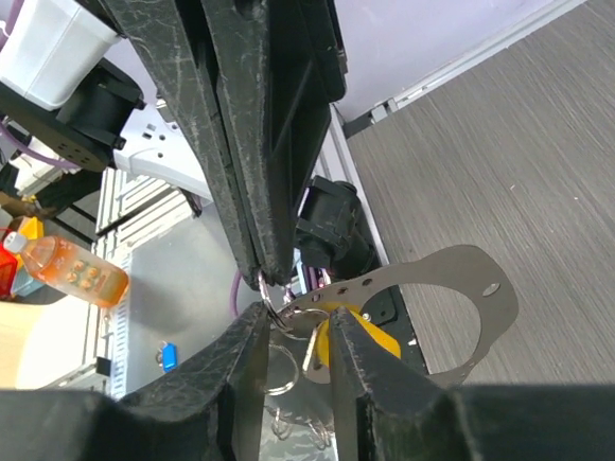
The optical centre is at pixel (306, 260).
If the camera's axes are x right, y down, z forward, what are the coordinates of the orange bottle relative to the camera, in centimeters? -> (-38.8, 0.9, 72.8)
